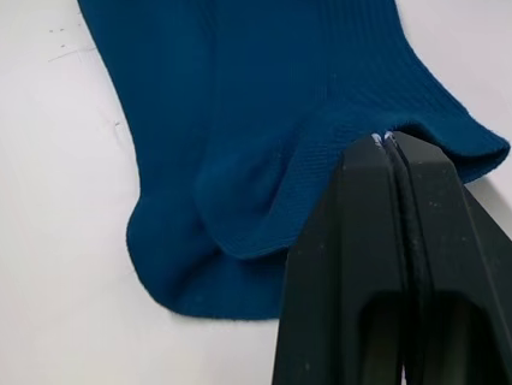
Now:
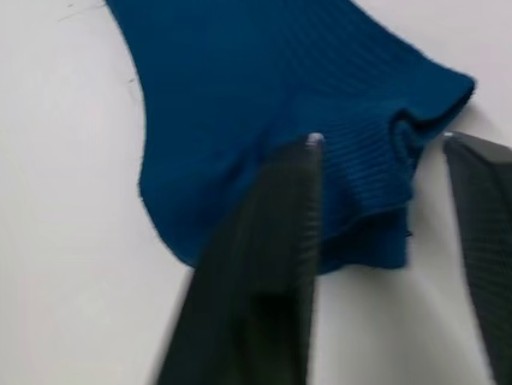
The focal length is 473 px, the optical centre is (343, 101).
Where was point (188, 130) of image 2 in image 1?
[168, 179]
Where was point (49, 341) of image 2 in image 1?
[28, 368]
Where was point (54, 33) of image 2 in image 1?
[46, 72]
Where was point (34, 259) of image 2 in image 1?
[17, 290]
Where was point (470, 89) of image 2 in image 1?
moved
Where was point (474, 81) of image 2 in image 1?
moved
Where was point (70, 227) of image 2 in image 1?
[53, 262]
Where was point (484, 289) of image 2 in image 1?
on the gripper
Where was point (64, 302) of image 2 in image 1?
[44, 332]
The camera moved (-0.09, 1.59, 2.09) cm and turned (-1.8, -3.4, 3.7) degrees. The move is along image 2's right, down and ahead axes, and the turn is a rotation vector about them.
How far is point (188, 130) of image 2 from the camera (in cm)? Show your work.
In image 1: (168, 179)
Lens distortion: small
With the camera's turn undone = (168, 179) rotated by (1.8, 3.4, -3.7) degrees = (205, 172)
Disparity in y = 172 - 130 = 42 px
Pixels from centre = 172 - 101 = 71 px
Depth = (focal length × move down - pixels from centre × move ahead) / disparity = (473 × 1.59 - 71 × 2.09) / 42 = (752.07 - 148.39) / 42 = 603.68 / 42 = 14.4 cm
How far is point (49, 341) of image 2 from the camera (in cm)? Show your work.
In image 1: (28, 368)
Lens distortion: small
With the camera's turn undone = (28, 368) rotated by (1.8, 3.4, -3.7) degrees = (88, 358)
Disparity in x = 88 - 49 = 39 px
Pixels from centre = 88 - 343 = -255 px
Depth = (focal length × move right - pixels from centre × move ahead) / disparity = (473 × (-0.09) - (-255) × 2.09) / 39 = (-42.57 - (-532.95)) / 39 = 490.38 / 39 = 12.6 cm
